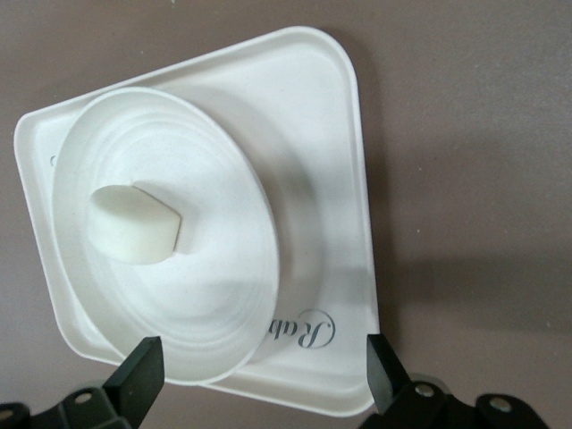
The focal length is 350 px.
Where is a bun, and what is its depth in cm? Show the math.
Pixel: (135, 223)
Endpoints: (89, 214), (177, 236)
Apparent span = √((177 − 89)² + (236 − 214)²) = 91 px
Physical span ≈ 5.5 cm
Depth = focal length × physical span / apparent span = 350 × 5.5 / 91 = 21.2 cm
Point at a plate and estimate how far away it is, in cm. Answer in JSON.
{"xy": [210, 268], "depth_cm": 23.8}
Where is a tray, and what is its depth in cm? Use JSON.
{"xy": [326, 162], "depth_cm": 18.9}
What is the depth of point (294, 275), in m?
0.212
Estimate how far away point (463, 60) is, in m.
0.155
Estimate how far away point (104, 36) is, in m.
0.247
